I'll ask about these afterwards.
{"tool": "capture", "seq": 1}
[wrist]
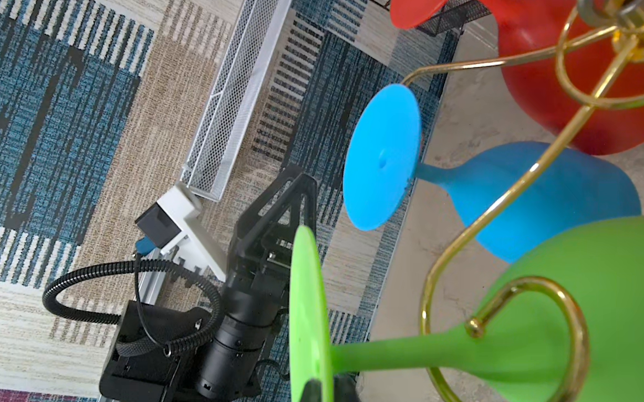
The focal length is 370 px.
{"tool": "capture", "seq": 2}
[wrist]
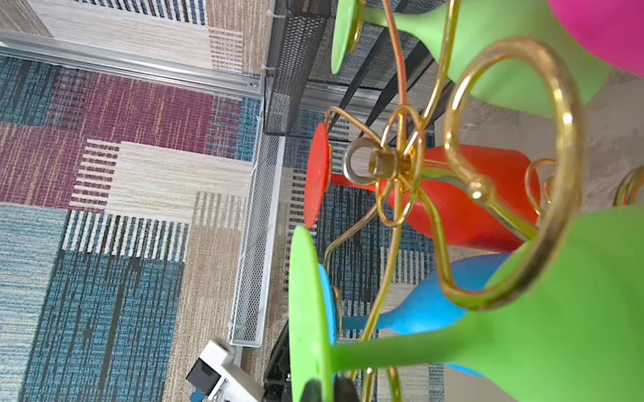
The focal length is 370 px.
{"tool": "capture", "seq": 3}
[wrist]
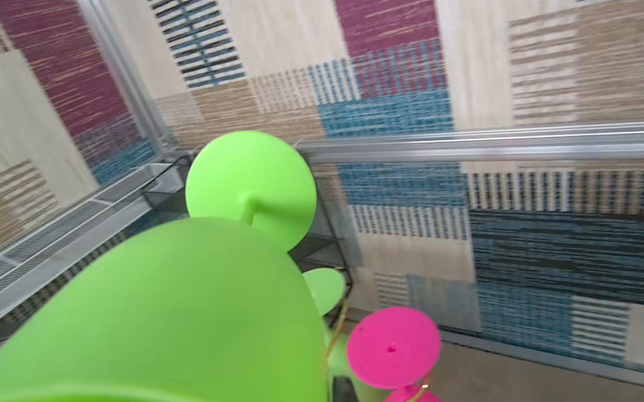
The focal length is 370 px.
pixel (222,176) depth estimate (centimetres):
21.0
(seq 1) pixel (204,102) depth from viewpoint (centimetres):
61.5
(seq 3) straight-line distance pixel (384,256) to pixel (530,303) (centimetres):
25.5
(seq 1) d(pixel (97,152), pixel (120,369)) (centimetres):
36.5
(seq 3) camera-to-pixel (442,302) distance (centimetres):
71.2
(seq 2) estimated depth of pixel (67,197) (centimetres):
70.5
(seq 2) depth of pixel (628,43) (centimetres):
15.0
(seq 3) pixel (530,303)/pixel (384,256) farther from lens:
pixel (384,256)
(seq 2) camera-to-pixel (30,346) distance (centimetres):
63.4
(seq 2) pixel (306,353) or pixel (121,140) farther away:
pixel (121,140)
